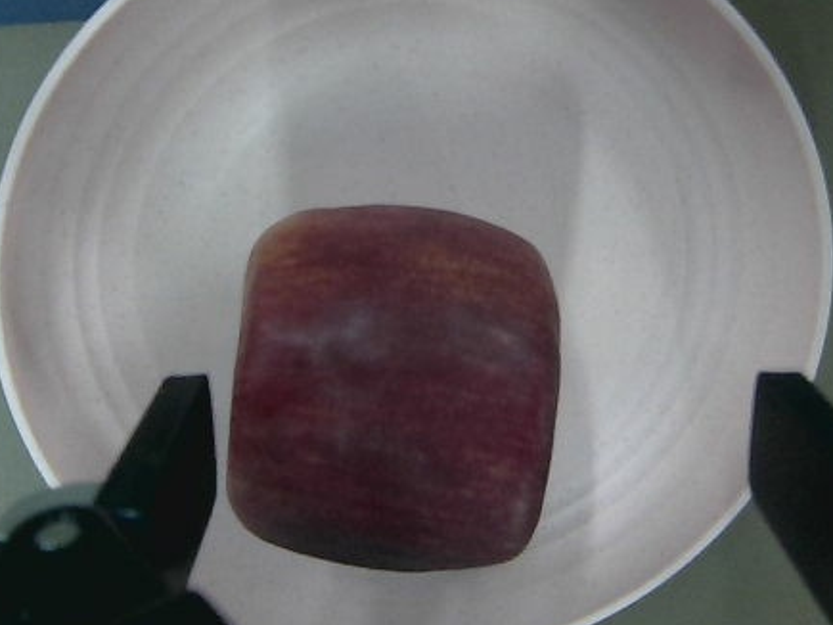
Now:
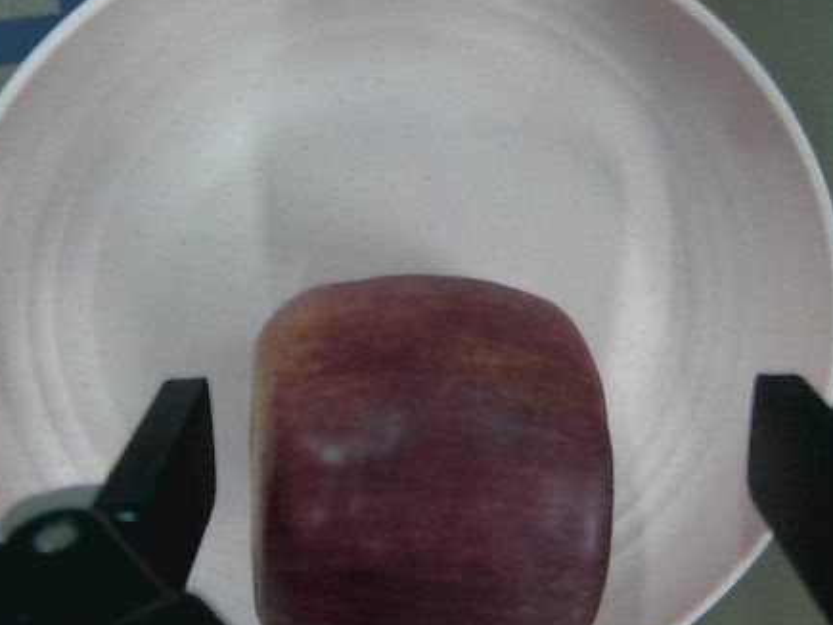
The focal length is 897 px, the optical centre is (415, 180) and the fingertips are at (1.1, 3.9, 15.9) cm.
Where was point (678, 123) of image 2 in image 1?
[682, 95]
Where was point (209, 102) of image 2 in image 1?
[254, 63]
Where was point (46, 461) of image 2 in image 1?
[84, 396]
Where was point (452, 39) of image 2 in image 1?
[479, 13]
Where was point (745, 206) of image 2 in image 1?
[744, 175]
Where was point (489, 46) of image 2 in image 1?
[511, 21]
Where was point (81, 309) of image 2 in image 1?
[123, 254]
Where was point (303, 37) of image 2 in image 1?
[340, 6]
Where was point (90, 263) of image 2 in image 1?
[135, 210]
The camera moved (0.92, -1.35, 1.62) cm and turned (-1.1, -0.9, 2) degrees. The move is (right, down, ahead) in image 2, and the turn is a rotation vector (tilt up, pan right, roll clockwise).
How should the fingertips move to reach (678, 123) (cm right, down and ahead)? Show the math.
Match in image 1: (682, 95)
Lens distortion: small
With the camera's turn undone = (682, 95) rotated by (1.1, 0.9, -2) degrees = (695, 68)
Shift in y = 68 - 123 = -55 px
Pixels from centre = 68 - 180 = -112 px
Depth = (focal length * move down - pixels from centre * move ahead) / shift = (897 * (-1.35) - (-112) * 1.62) / (-55) = (-1210.95 - (-181.44)) / (-55) = -1029.51 / (-55) = 18.7 cm
Right of the camera = (x - centre x) * depth / focal length = (678 - 415) * 18.7 / 897 = 5.5 cm
Down from the camera = (y - centre y) * depth / focal length = (123 - 180) * 18.7 / 897 = -1.2 cm
Offset = (right, down, depth) - fingertips = (5.5, -1.2, 18.7) - (1.1, 3.9, 15.9) = (4.4, -5.1, 2.8) cm
Between the fingers? no
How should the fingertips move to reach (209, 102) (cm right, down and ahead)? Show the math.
Match in image 1: (254, 63)
Lens distortion: small
With the camera's turn undone = (254, 63) rotated by (1.1, 0.9, -2) degrees = (264, 51)
Shift in x = 264 - 209 = 55 px
Pixels from centre = 264 - 415 = -151 px
Depth = (focal length * move right - pixels from centre * move ahead) / shift = (897 * 0.92 - (-151) * 1.62) / 55 = (825.24 - (-244.62)) / 55 = 1069.86 / 55 = 19.5 cm
Right of the camera = (x - centre x) * depth / focal length = (209 - 415) * 19.5 / 897 = -4.5 cm
Down from the camera = (y - centre y) * depth / focal length = (102 - 180) * 19.5 / 897 = -1.7 cm
Offset = (right, down, depth) - fingertips = (-4.5, -1.7, 19.5) - (1.1, 3.9, 15.9) = (-5.6, -5.6, 3.6) cm
Between the fingers? no
